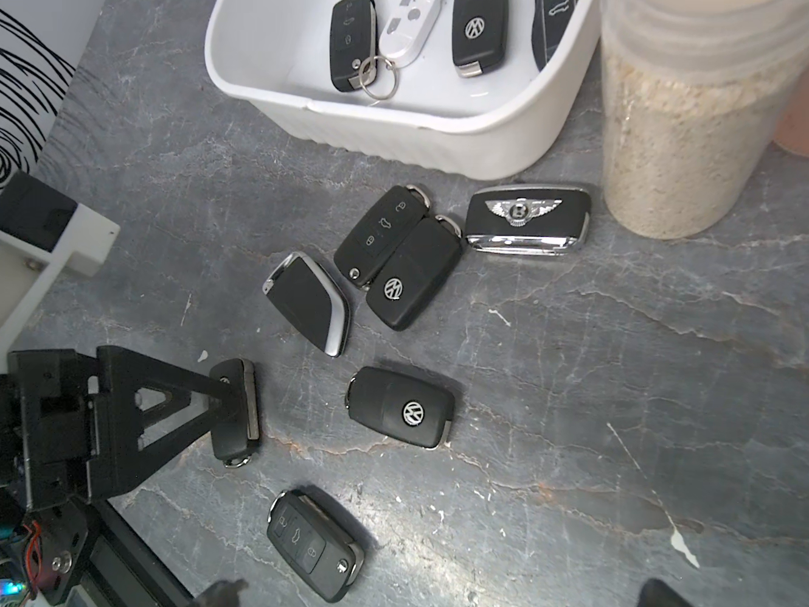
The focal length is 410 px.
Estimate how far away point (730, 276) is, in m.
0.193
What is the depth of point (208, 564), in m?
0.285
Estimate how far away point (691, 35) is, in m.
0.102
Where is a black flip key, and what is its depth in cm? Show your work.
Position in the image: (489, 36)
Endpoints: (452, 35), (506, 35)
Apparent span = 506 − 452 = 54 px
Actual span ≈ 3.4 cm
Depth = focal length × actual span ÷ apparent span = 410 × 3.4 ÷ 54 = 25.8 cm
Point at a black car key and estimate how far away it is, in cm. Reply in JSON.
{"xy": [396, 405], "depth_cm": 23.0}
